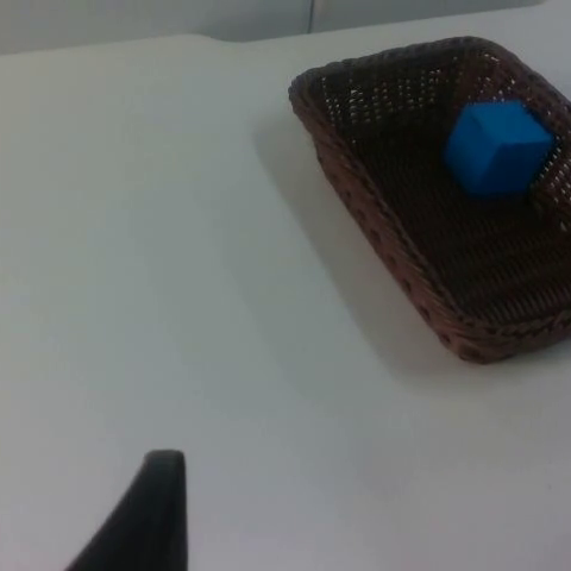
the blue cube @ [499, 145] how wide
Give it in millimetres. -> 72 mm
